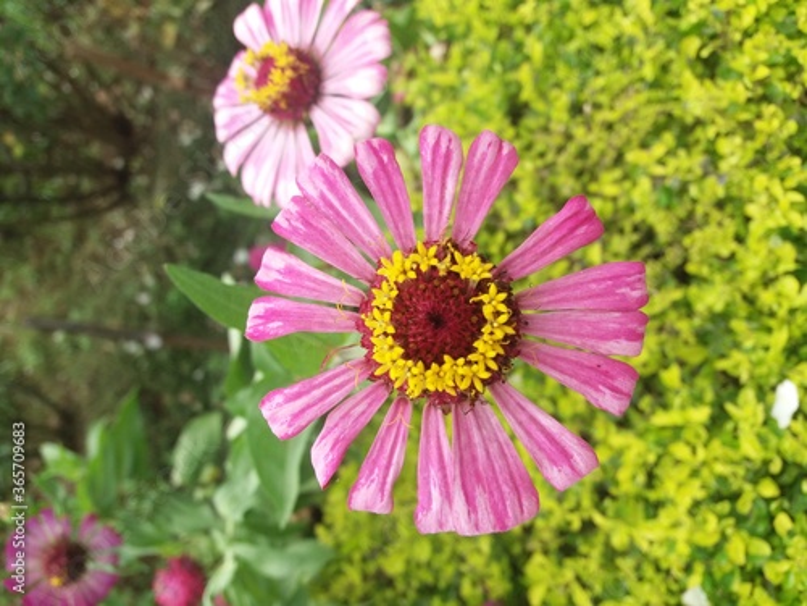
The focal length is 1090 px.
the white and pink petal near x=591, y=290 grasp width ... 0.3 inches
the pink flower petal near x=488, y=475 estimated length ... 0.8 inches
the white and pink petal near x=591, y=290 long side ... 0.8 inches
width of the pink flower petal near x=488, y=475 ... 0.5 inches
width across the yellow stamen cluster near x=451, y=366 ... 0.9 inches
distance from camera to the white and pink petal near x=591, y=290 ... 7.0 inches
